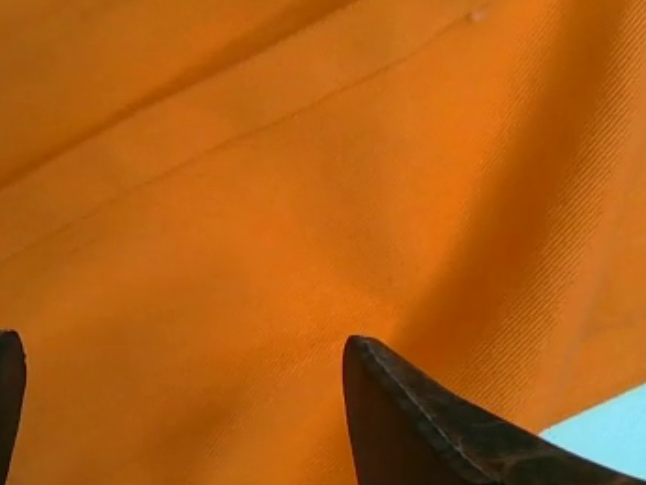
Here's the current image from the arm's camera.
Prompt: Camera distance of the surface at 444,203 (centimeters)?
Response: 24.3 centimeters

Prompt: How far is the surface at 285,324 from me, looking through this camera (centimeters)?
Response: 24.5 centimeters

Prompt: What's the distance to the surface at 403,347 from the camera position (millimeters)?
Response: 260 millimeters

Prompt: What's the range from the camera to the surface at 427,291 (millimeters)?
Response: 253 millimeters

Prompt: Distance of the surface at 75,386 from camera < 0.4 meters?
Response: Yep

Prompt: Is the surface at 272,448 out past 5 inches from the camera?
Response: Yep

